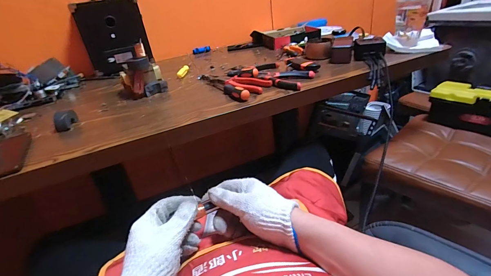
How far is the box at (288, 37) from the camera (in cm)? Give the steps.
Edges: (251, 40), (321, 35)
Real size across the line of sight: about 28.0 cm
Size in pixels = sqrt((321 - 251)^2 + (40 - 35)^2) = 70 px
Focal length: about 270 px
Depth = focal length * real size / size in pixels = 270 * 28.0 / 70 = 108.0 cm
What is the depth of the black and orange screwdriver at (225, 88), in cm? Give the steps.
Edges: (198, 76), (249, 98)
Real size across the line of sight: about 14.4 cm
Size in pixels = sqrt((249 - 198)^2 + (98 - 76)^2) = 56 px
Depth = focal length * real size / size in pixels = 270 * 14.4 / 56 = 69.4 cm
